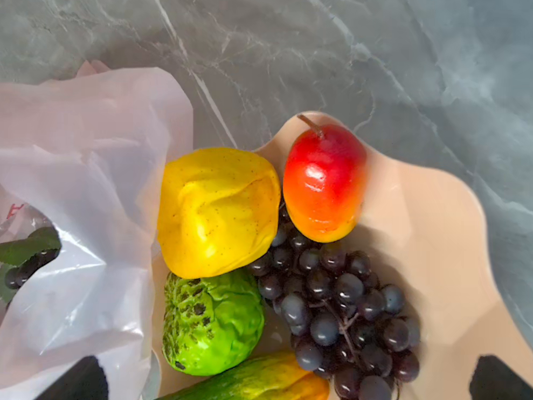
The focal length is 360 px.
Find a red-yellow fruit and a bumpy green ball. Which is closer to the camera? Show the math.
Red-yellow fruit: pixel (323, 182), depth ≈ 19.6 cm
Bumpy green ball: pixel (210, 322), depth ≈ 21.8 cm
Comparison: 19.6 < 21.8
Answer: red-yellow fruit
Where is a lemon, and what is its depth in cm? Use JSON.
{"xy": [217, 211], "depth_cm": 18.6}
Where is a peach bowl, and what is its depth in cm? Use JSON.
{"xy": [449, 247], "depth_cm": 21.5}
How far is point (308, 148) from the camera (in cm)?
19.8
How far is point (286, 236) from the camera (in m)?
0.251
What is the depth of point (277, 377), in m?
0.239
